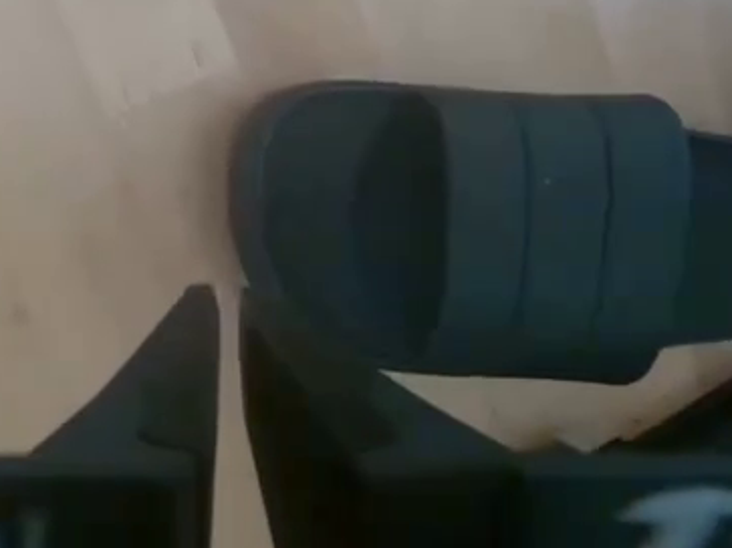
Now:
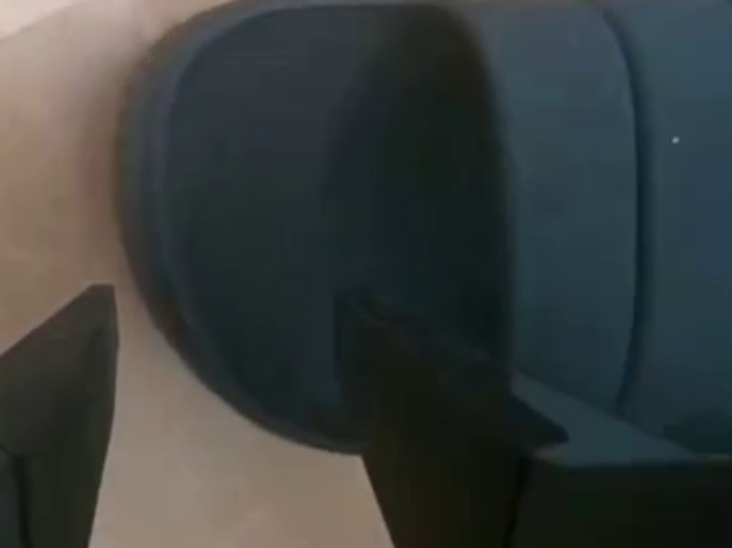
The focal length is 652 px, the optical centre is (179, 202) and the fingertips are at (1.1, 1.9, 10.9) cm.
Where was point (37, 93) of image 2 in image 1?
[184, 128]
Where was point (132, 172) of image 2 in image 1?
[240, 185]
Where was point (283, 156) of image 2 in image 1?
[330, 174]
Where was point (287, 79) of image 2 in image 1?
[335, 128]
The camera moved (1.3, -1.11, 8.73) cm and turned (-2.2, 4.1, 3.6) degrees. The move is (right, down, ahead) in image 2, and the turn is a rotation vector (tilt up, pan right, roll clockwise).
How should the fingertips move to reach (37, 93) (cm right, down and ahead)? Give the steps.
Match in image 1: (184, 128)
Lens distortion: small
Without the rotation = (184, 128) rotated by (2.2, -4.1, -3.6) degrees = (132, 104)
Disparity in x = 132 - 37 = 95 px
Pixels from centre = 132 - 179 = -47 px
Depth = (focal length · move right - pixels from centre · move ahead) / disparity = (652 · 1.3 - (-47) · 8.73) / 95 = (847.6 - (-410.31)) / 95 = 1257.91 / 95 = 13.2 cm
Right of the camera = (x - centre x) · depth / focal length = (37 - 179) · 13.2 / 652 = -2.9 cm
Down from the camera = (y - centre y) · depth / focal length = (93 - 202) · 13.2 / 652 = -2.2 cm
From the fingertips = (right, down, depth) - fingertips = (-2.9, -2.2, 13.2) - (1.1, 1.9, 10.9) = (-4.0, -4.1, 2.3) cm
If I closed now, would that point be between the fingertips? no
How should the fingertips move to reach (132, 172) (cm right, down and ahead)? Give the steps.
Match in image 1: (240, 185)
Lens distortion: small
Without the rotation = (240, 185) rotated by (2.2, -4.1, -3.6) degrees = (191, 158)
Disparity in x = 191 - 132 = 59 px
Pixels from centre = 191 - 179 = 12 px
Depth = (focal length · move right - pixels from centre · move ahead) / disparity = (652 · 1.3 - 12 · 8.73) / 59 = (847.6 - 104.76) / 59 = 742.84 / 59 = 12.6 cm
Right of the camera = (x - centre x) · depth / focal length = (132 - 179) · 12.6 / 652 = -0.9 cm
Down from the camera = (y - centre y) · depth / focal length = (172 - 202) · 12.6 / 652 = -0.6 cm
From the fingertips = (right, down, depth) - fingertips = (-0.9, -0.6, 12.6) - (1.1, 1.9, 10.9) = (-2.0, -2.5, 1.7) cm
If I closed now, would that point be between the fingertips? no
